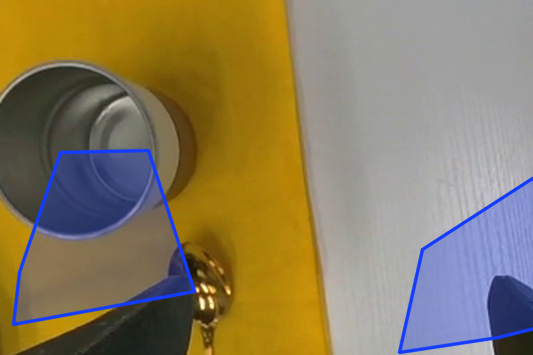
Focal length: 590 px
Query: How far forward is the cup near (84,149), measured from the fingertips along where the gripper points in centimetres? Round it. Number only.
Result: 15
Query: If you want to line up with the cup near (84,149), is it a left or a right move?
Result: left
